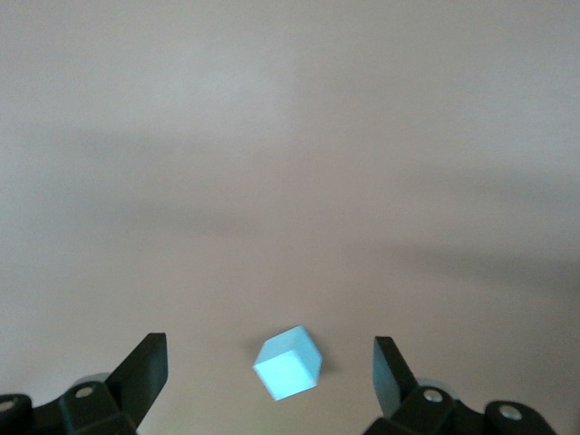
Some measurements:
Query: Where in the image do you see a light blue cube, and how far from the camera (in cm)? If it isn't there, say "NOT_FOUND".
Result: 287,363, 44.5 cm
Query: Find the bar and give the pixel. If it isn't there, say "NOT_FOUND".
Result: NOT_FOUND
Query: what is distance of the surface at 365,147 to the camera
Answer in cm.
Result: 41.6 cm
